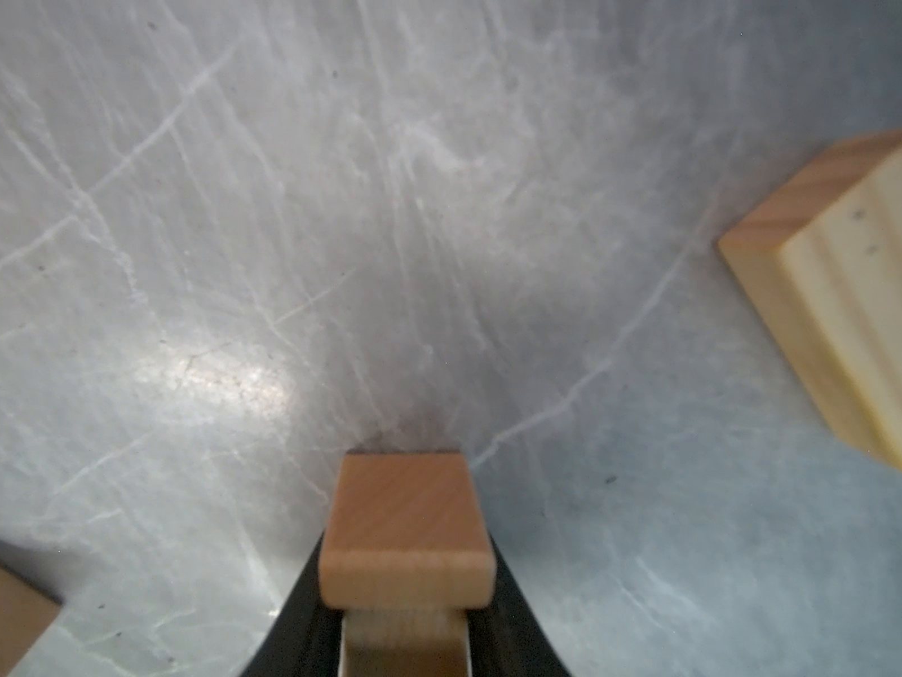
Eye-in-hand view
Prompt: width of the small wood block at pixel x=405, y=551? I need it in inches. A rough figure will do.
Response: 1

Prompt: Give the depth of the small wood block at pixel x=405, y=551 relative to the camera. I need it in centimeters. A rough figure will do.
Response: 6

